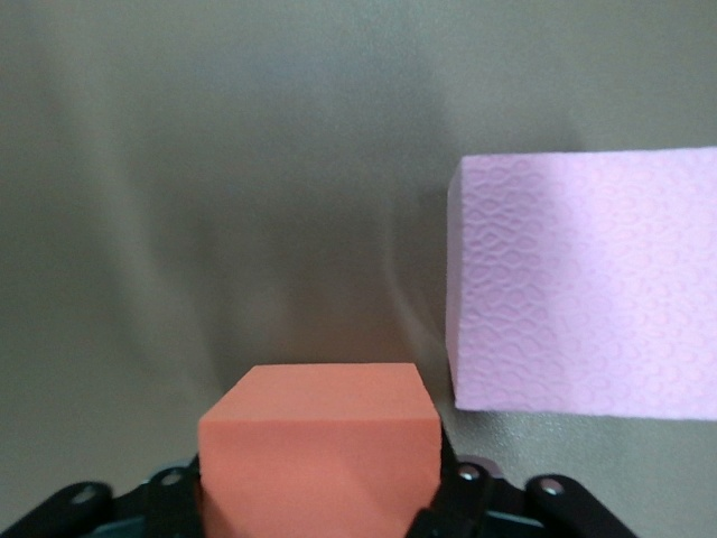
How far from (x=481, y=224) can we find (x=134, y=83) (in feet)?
0.491

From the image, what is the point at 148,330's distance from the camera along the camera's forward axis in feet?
0.563

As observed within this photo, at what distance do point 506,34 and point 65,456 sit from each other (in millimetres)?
238

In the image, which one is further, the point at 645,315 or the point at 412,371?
the point at 412,371

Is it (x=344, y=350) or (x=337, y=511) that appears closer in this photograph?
(x=337, y=511)

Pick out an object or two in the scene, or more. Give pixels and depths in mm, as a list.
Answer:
- orange block (317, 448): 107 mm
- pink block (582, 279): 95 mm

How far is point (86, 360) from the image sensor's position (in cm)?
17.5

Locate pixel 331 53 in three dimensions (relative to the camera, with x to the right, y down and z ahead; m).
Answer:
(-0.011, -0.080, 0.159)

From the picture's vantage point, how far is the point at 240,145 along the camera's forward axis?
164 millimetres

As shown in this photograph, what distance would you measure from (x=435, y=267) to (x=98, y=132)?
0.143 m

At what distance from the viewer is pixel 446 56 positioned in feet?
0.505

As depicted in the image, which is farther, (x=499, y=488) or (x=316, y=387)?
(x=316, y=387)

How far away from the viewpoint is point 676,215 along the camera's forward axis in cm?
9.2

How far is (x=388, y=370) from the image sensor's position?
0.152m

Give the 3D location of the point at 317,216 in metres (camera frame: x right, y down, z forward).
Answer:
(-0.016, -0.020, 0.162)

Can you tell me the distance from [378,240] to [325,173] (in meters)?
0.032

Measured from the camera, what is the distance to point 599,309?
0.309 feet

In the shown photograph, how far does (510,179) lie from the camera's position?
0.097 meters
